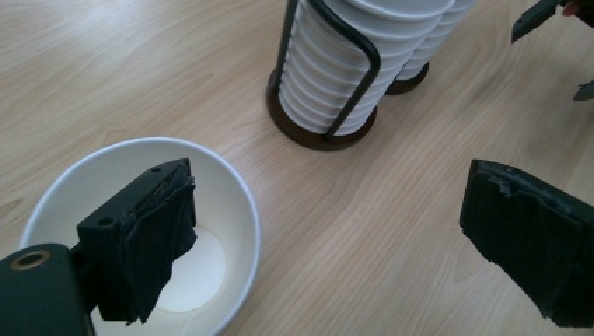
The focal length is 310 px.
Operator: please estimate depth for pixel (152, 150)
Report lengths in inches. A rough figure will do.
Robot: 5 in
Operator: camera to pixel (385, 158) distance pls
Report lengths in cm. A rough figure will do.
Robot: 28 cm
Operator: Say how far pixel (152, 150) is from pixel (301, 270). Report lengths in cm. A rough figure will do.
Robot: 14 cm
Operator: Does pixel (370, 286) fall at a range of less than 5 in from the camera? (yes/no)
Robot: no
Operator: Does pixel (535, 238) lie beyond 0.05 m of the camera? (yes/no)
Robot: yes
